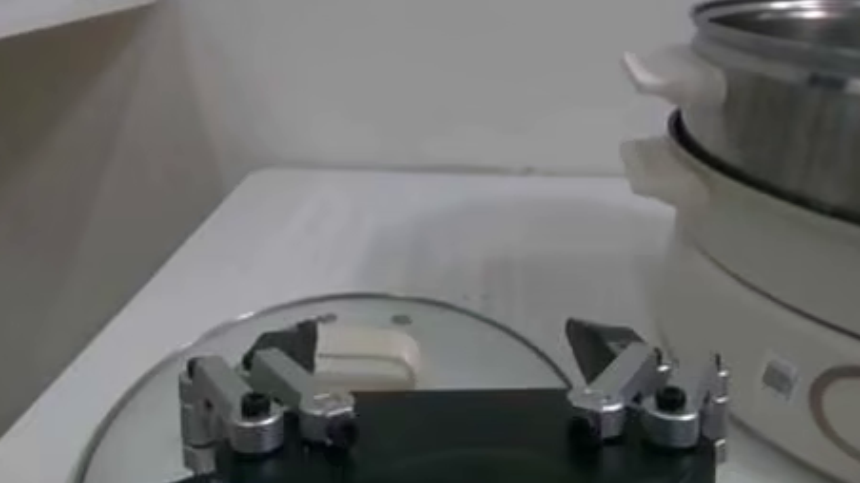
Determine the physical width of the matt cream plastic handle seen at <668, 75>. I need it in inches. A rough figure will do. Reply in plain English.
Approximately 2in.
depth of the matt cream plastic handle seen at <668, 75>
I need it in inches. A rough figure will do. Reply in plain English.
Roughly 13in from the viewpoint.
